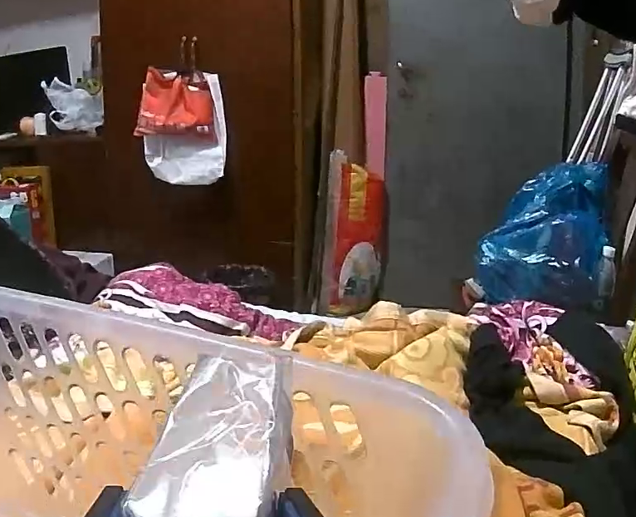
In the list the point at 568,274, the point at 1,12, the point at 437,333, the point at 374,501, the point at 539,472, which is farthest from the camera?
the point at 1,12

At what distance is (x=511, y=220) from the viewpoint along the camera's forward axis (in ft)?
5.107

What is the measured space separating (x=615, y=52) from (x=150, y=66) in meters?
1.692

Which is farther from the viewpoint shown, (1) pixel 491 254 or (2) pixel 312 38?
(2) pixel 312 38

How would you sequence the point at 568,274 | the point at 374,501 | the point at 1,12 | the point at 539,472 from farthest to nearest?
the point at 1,12 → the point at 568,274 → the point at 539,472 → the point at 374,501

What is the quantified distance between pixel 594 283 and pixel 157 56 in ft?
5.876

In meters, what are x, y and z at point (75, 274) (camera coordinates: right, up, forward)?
(-0.584, -0.031, 1.431)

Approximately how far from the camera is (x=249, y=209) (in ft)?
7.972

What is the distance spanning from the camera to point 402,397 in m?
0.232

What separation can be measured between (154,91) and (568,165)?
5.028 feet

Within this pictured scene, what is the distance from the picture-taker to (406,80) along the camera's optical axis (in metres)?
2.488

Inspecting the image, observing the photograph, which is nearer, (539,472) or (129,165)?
(539,472)

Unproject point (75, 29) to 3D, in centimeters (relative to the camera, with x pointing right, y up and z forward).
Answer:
(-115.4, 119.4, 282.0)

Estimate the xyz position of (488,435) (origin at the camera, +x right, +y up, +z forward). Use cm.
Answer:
(26.4, -25.5, 88.8)

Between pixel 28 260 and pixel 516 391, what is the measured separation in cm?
105.8

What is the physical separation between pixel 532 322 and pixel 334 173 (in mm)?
1501

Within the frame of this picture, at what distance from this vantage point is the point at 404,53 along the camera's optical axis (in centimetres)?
245.4

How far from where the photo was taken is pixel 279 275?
8.126 ft

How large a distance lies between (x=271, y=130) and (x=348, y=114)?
1.356 feet

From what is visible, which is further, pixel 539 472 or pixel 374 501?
pixel 539 472

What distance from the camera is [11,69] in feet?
8.858

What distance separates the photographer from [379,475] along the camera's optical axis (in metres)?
0.237

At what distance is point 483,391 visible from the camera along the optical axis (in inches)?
38.89
